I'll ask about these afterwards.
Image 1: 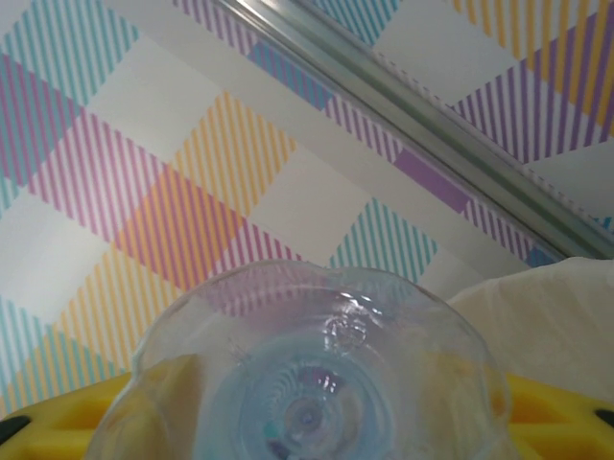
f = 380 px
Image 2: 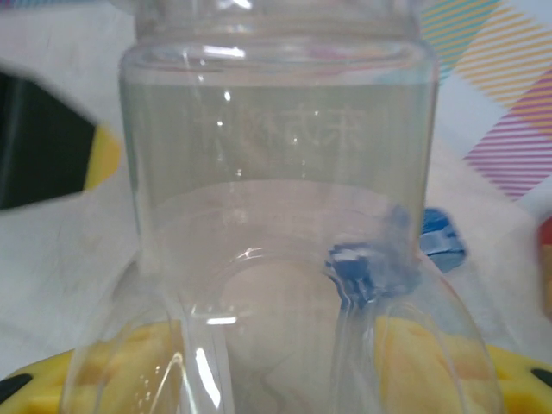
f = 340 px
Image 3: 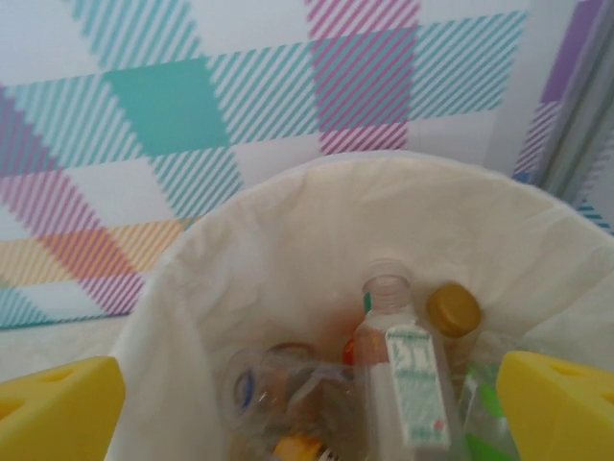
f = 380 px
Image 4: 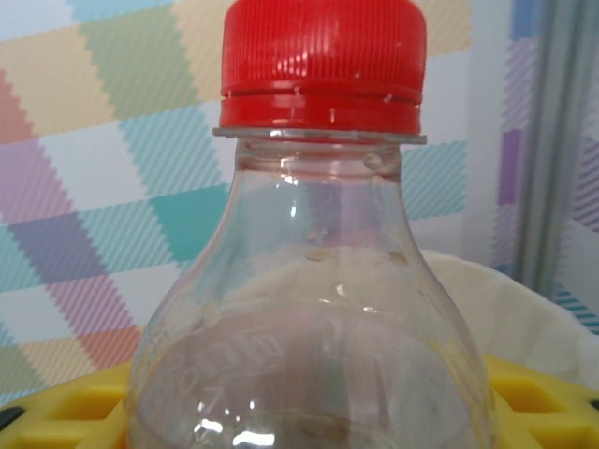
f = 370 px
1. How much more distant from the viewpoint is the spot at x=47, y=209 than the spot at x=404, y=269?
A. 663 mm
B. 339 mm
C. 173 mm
B.
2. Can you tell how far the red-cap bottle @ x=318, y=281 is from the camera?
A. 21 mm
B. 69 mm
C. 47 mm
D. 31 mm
B.
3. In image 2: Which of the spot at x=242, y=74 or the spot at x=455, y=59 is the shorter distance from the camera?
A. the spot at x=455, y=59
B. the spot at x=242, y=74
B.
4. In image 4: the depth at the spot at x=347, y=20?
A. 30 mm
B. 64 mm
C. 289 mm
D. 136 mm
B.
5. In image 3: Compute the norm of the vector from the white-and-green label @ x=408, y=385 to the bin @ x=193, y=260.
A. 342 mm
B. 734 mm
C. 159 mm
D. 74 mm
C.
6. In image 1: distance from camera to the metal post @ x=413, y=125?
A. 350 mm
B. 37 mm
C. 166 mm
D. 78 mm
A.
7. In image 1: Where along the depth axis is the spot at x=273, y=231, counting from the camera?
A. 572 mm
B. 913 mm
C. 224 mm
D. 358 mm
D.
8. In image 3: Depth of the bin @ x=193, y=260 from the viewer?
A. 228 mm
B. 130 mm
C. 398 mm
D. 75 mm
A.
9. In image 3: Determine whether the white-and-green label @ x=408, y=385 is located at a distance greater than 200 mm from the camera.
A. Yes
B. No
A.
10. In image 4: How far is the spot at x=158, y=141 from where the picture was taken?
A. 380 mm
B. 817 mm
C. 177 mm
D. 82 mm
A.
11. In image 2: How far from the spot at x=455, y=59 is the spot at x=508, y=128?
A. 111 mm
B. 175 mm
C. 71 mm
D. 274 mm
A.
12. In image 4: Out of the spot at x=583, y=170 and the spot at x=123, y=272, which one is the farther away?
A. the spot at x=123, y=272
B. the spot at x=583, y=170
A.
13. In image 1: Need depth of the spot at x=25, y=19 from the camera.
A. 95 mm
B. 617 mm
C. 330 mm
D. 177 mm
C.
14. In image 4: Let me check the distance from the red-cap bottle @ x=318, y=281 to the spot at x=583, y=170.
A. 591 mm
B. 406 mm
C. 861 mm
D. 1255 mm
B.
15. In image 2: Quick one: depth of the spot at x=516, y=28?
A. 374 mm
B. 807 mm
A.
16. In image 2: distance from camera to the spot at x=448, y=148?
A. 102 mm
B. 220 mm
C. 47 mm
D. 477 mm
D.
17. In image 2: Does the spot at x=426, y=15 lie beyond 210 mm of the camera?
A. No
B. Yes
B.
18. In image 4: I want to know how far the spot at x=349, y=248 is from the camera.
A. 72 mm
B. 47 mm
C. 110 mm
A.
